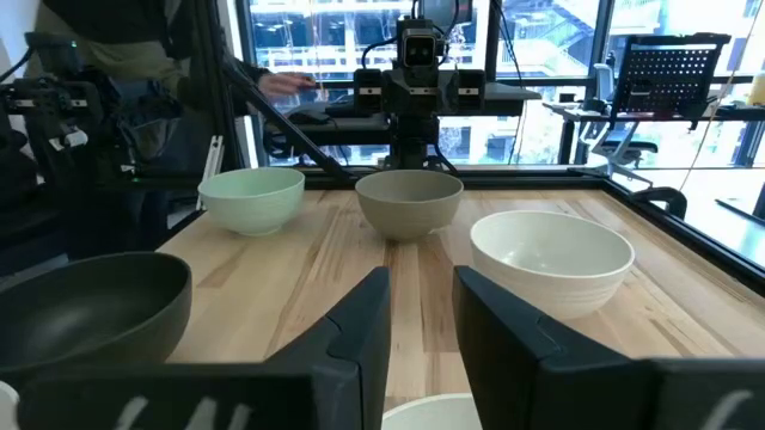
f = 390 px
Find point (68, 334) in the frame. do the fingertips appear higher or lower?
The fingertips are higher in the frame.
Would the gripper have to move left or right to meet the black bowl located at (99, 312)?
The black bowl located at (99, 312) lies to the gripper's left.
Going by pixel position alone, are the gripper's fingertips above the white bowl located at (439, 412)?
Yes.
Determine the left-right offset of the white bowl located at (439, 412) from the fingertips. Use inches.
The off-center distance of the white bowl located at (439, 412) from the gripper centerline is 0.7 inches to the right.
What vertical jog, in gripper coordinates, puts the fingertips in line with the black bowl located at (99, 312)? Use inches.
In gripper coordinates, the vertical correction needed to align with the black bowl located at (99, 312) is 5.8 inches down.
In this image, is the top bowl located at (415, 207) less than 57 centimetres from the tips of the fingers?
yes
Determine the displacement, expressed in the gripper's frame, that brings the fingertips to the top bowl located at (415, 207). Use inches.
Using the gripper's own axes, the move from the fingertips to the top bowl located at (415, 207) is 0.9 inches to the right, 4.3 inches down and 14.6 inches forward.
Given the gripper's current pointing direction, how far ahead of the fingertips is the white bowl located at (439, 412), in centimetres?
The forward offset of the white bowl located at (439, 412) from the gripper's fingertips along the approach axis is 6.8 centimetres.
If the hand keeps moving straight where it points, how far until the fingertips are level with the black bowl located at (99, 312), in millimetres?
The black bowl located at (99, 312) lies ahead of the gripper tips, along the gripper axis, by 197 millimetres.
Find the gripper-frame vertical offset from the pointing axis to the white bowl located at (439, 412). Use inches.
The up/down move of the end effector in its own frame that lines it up with the white bowl located at (439, 412) is 4.9 inches down.
